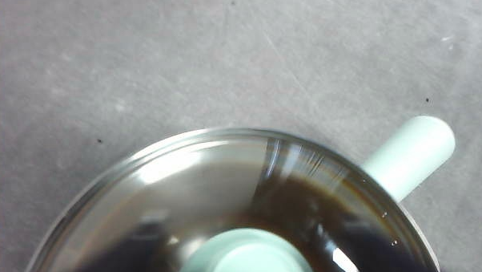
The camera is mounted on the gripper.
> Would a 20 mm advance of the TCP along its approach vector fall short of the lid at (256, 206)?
Yes
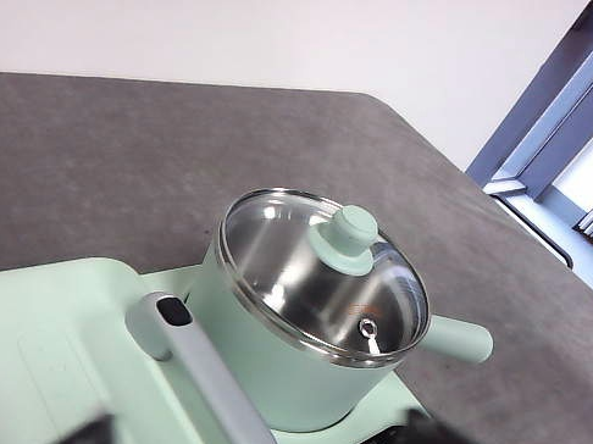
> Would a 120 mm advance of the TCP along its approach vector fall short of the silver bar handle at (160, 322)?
Yes
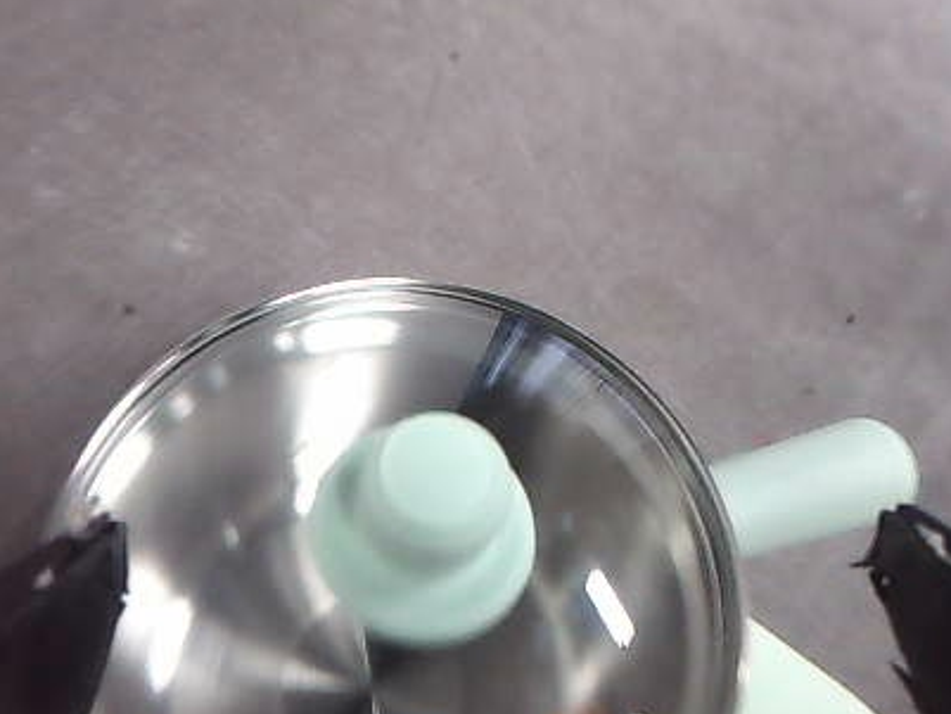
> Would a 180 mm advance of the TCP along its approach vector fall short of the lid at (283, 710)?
No
